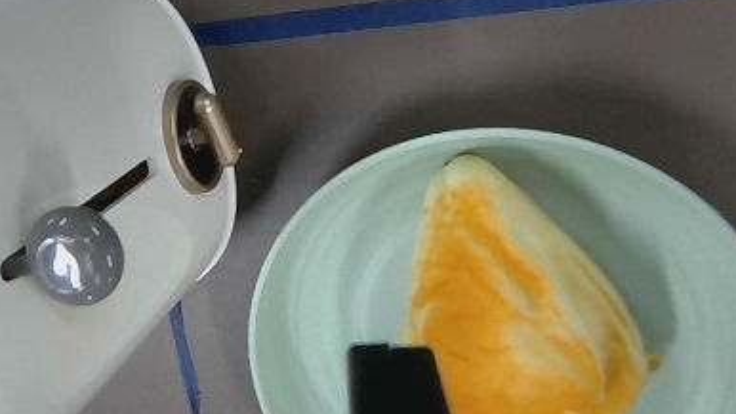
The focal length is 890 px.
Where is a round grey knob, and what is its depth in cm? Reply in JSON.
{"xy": [77, 260], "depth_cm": 20.6}
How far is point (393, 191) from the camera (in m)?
0.339
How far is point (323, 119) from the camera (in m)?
0.344
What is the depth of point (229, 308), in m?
0.382
